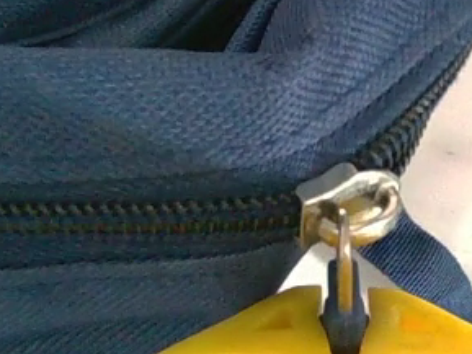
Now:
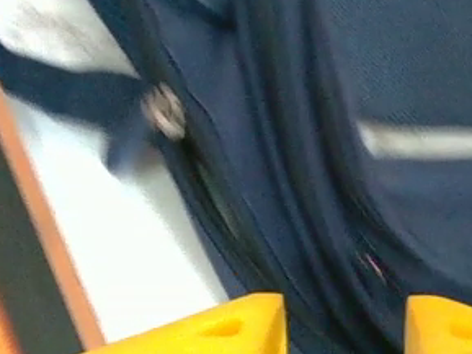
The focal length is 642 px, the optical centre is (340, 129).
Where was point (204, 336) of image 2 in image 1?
on the gripper
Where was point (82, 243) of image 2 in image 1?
out of view
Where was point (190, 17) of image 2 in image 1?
out of view
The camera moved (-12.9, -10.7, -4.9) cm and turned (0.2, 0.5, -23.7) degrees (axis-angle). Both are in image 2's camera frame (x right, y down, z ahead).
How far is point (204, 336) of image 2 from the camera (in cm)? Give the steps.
Same point in image 1: it moves with the camera, so can't triangulate
Depth ≈ 7.7 cm
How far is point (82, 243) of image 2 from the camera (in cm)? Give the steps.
Same point in image 1: out of view, so can't triangulate
Depth ≈ 20.7 cm
